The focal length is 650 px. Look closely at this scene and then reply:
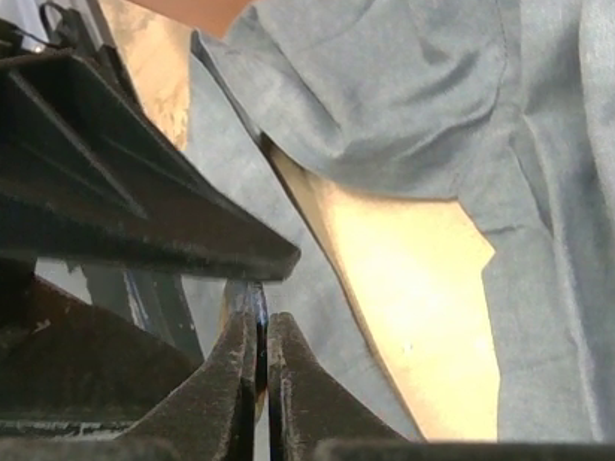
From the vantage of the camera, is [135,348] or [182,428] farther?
[135,348]

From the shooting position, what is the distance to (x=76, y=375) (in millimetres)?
168

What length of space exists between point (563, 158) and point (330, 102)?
11.7cm

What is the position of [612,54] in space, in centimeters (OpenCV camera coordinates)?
(8.6, -5.0, 19.0)

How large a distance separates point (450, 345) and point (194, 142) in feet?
0.59

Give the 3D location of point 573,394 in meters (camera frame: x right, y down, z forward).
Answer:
(0.102, 0.063, 0.252)

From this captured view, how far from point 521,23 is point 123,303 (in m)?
0.33

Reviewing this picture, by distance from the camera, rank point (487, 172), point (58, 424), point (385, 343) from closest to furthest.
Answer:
point (58, 424) < point (487, 172) < point (385, 343)

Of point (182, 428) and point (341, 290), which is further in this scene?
point (341, 290)

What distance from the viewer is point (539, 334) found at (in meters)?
0.26

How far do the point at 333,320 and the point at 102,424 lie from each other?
0.18 m

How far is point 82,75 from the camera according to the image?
16.4 centimetres

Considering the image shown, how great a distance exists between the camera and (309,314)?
336 mm

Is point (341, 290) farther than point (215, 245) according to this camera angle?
Yes

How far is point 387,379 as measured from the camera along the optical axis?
0.31 meters

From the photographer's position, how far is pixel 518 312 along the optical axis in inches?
10.60

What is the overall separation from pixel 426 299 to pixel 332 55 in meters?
0.13

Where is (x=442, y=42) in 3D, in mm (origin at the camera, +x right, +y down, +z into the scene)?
(61, -85, 303)

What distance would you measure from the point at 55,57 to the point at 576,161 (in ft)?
0.58

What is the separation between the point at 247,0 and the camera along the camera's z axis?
0.40 metres

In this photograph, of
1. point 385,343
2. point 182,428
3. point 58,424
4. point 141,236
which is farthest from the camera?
point 385,343

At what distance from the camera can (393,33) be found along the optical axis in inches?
13.01

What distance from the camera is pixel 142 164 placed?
160 mm
